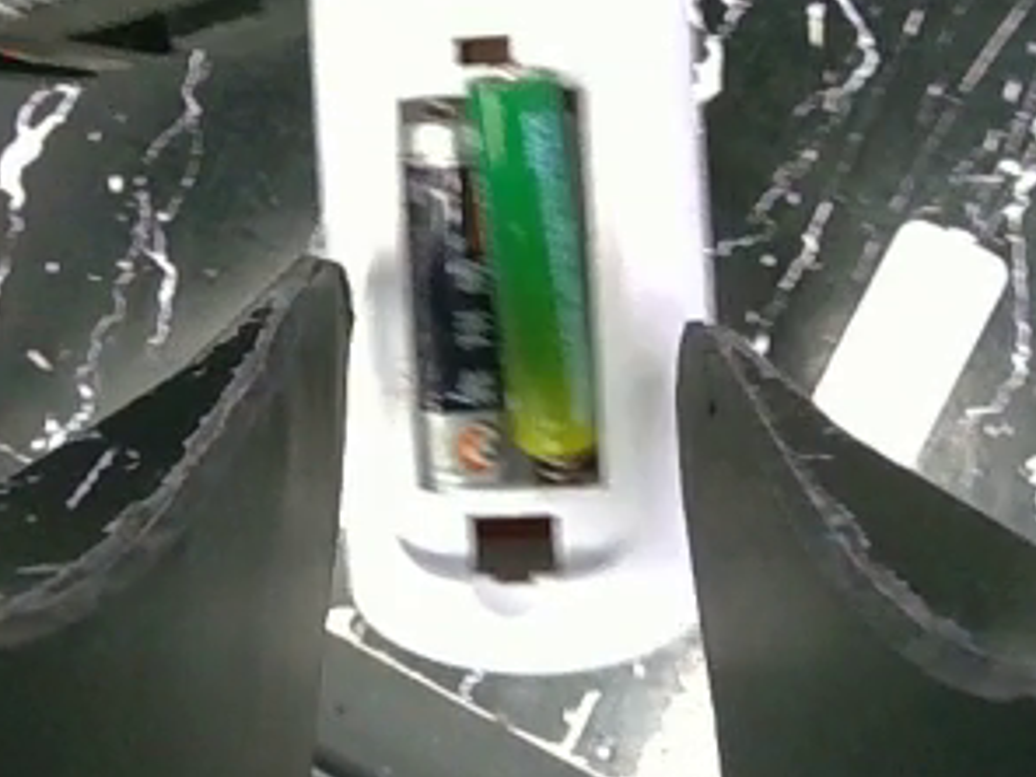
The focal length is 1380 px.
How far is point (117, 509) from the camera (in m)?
0.095
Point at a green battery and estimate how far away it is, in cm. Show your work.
Pixel: (519, 106)
Edge pixels: (519, 70), (554, 481)
Apparent size = sqrt((554 - 519)**2 + (481 - 70)**2) = 412 px
Physical size ~ 4.6 cm
Distance = focal length * physical size / apparent size = 1380 * 4.6 / 412 = 15.4 cm
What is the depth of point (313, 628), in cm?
12.5
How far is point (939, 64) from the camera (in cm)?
35.1
